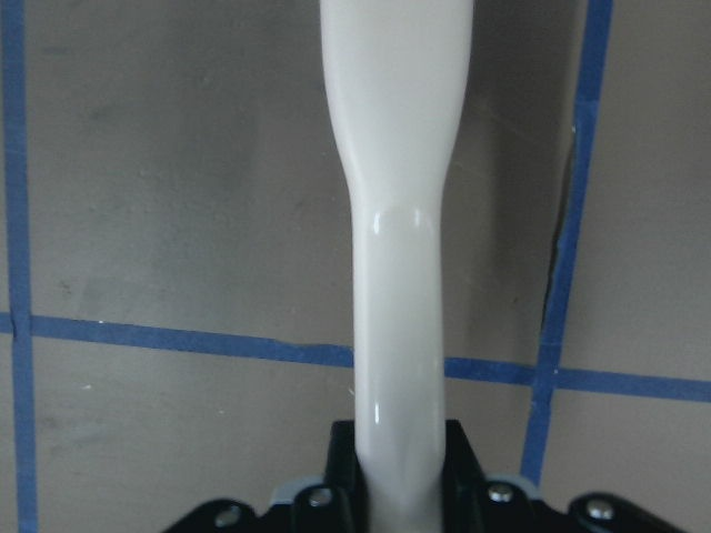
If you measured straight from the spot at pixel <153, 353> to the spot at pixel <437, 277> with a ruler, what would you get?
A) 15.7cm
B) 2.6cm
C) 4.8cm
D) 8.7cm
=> A) 15.7cm
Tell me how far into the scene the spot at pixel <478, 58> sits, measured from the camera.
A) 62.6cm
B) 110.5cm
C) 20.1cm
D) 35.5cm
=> C) 20.1cm
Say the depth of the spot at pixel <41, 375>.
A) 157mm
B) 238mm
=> B) 238mm
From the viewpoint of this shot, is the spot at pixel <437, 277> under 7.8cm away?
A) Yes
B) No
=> B) No
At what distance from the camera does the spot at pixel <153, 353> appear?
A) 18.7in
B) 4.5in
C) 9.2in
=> C) 9.2in
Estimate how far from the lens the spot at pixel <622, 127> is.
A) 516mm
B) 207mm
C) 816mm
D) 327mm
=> B) 207mm
